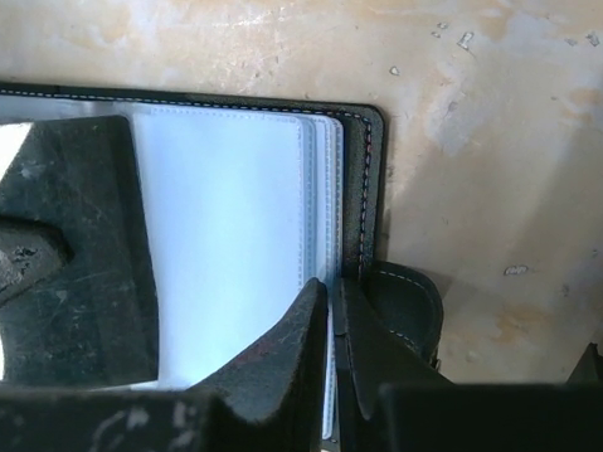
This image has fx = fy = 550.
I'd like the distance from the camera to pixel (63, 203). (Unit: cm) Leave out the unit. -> 16.4
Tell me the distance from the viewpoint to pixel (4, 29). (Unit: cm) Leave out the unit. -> 18.0
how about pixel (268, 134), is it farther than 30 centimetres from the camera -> no
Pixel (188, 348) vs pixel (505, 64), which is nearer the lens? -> pixel (505, 64)
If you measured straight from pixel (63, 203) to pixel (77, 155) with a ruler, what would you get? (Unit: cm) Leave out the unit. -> 1.5
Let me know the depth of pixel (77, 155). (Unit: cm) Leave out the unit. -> 16.1
